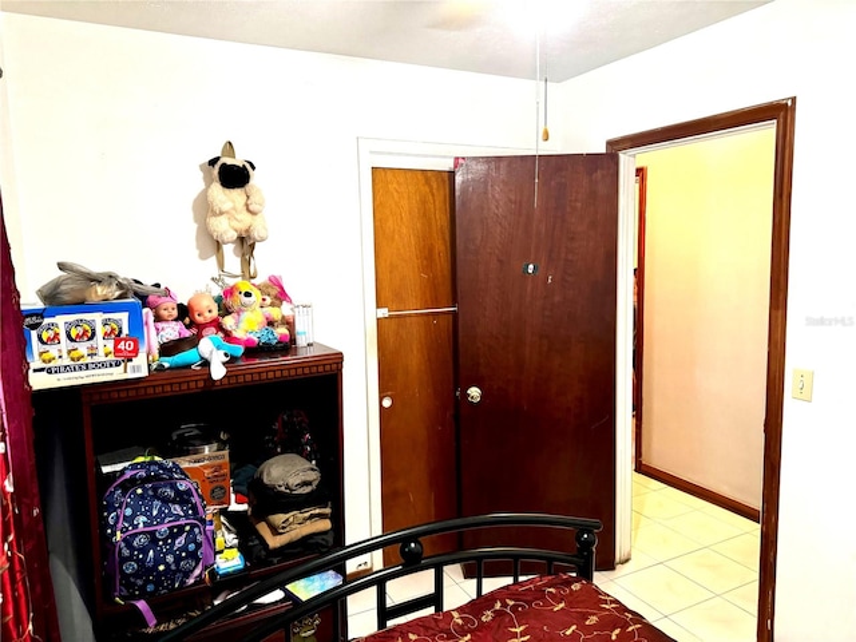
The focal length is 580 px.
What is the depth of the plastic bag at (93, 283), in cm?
160.3
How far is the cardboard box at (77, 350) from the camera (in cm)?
153.0
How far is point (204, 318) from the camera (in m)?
1.935
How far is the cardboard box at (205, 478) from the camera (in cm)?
189.1
